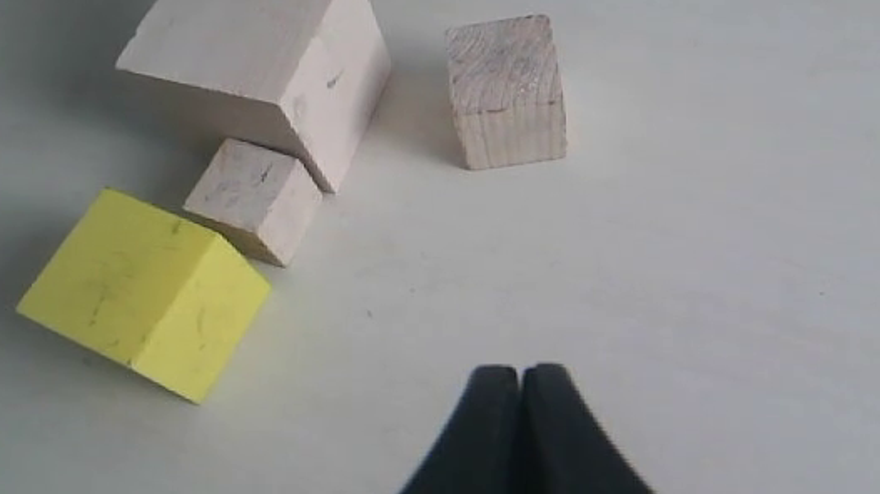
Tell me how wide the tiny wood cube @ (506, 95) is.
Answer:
Around 4.8 cm, I'd say.
